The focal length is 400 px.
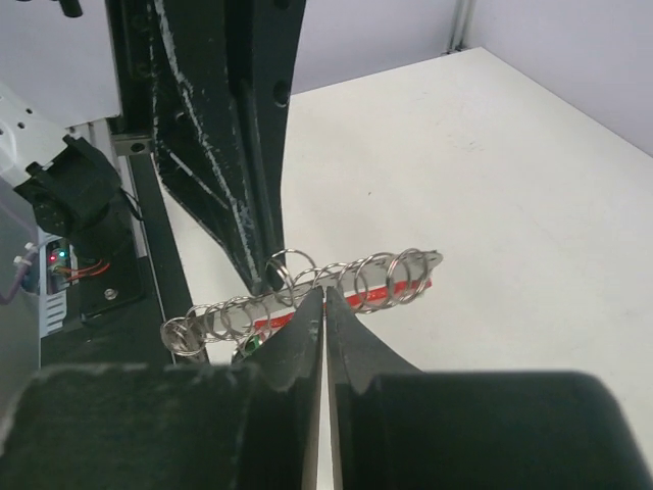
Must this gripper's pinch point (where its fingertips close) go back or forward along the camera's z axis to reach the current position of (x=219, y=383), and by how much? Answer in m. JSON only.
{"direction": "back", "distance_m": 0.116}

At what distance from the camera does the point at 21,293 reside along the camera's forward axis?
1.544 ft

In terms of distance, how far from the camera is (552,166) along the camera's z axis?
0.602 metres

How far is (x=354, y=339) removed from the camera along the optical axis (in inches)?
3.74

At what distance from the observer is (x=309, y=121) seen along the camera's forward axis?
68.9 centimetres

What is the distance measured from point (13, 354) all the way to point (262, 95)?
446 mm

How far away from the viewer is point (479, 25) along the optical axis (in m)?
0.837

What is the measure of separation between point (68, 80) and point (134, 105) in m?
0.615

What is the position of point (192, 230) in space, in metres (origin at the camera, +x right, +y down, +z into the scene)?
(-0.182, -0.027, 0.534)

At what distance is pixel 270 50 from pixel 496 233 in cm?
44.9

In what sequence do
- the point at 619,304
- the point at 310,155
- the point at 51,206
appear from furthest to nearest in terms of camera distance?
the point at 310,155, the point at 619,304, the point at 51,206

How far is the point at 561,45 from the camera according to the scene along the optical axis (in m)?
0.684

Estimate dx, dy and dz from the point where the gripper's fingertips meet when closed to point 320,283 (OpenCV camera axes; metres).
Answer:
(-0.001, -0.004, 0.016)

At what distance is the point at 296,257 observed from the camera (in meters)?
0.503

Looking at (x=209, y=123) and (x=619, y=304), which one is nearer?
(x=209, y=123)

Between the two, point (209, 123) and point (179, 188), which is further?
point (179, 188)

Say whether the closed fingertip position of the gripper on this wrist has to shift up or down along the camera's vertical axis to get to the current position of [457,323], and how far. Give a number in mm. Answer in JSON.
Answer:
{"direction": "down", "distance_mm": 63}

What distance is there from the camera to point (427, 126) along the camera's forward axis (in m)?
0.675

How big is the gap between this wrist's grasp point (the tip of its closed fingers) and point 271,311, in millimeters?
34

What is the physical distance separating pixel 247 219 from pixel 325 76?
2.519ft

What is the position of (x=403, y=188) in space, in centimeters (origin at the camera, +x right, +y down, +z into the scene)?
(11.0, -9.0, 57.8)

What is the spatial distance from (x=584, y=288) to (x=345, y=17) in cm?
63.7

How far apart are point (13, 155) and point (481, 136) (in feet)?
2.043

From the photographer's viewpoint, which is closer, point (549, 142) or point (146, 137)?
point (146, 137)

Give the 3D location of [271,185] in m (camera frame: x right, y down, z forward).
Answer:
(-0.022, -0.026, 0.161)

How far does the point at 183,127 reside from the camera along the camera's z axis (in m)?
0.171

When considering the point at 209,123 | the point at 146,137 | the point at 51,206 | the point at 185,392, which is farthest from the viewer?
the point at 51,206
